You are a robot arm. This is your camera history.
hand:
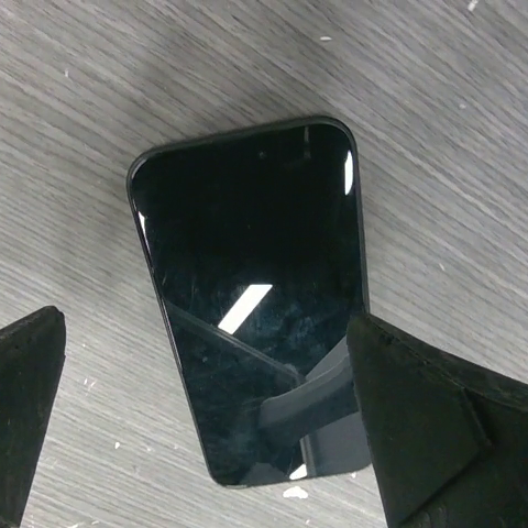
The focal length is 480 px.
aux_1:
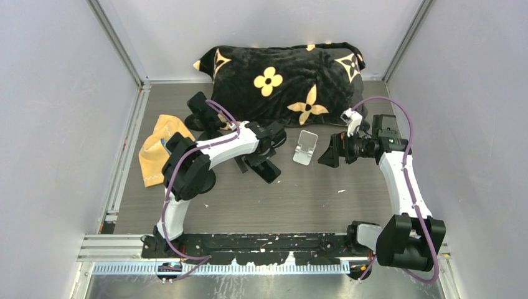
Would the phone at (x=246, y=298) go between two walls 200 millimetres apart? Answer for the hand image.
yes

